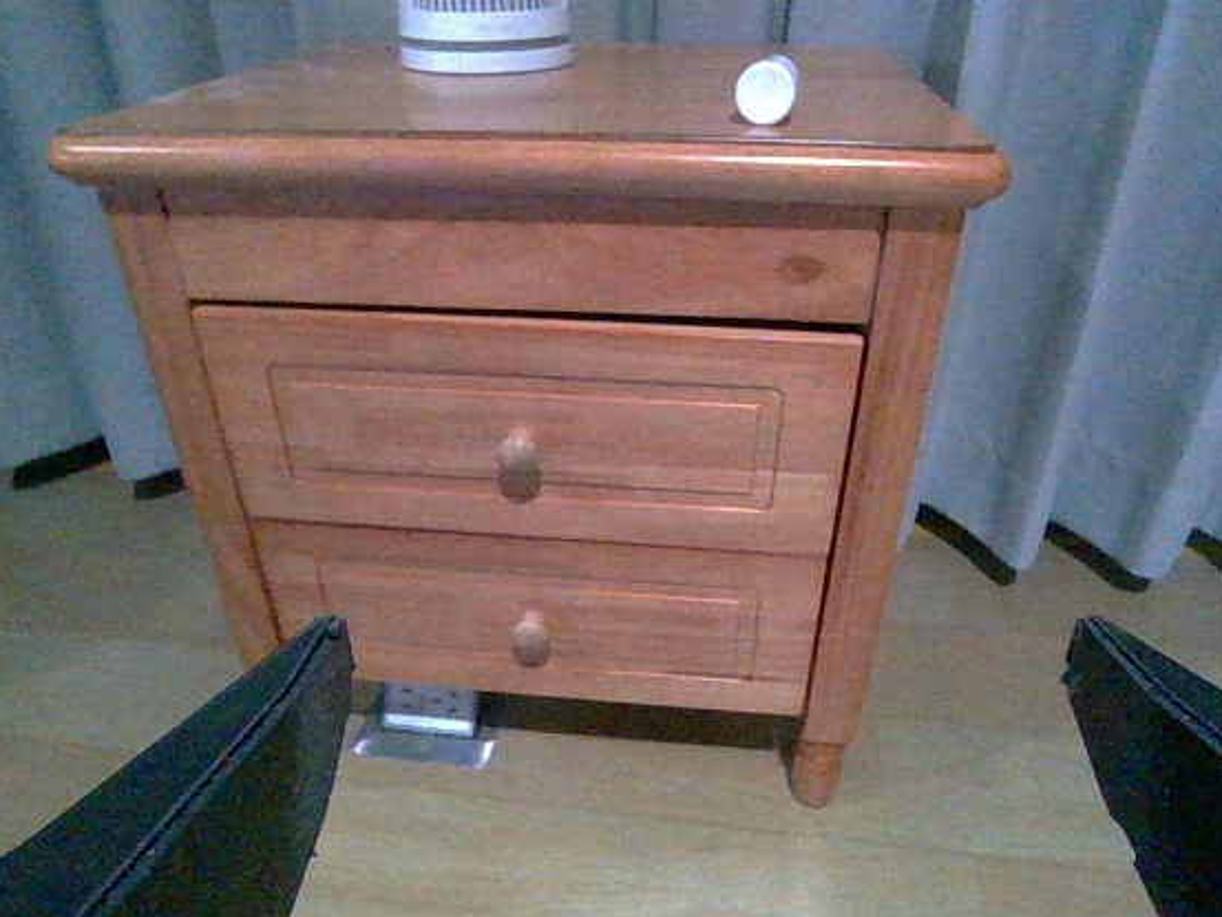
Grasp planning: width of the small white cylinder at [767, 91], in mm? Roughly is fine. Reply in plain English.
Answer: Approximately 30 mm.
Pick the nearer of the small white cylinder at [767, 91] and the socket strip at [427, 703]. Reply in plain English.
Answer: The closer one is the small white cylinder.
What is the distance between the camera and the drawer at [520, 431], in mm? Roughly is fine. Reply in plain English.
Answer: Its depth is about 509 mm.
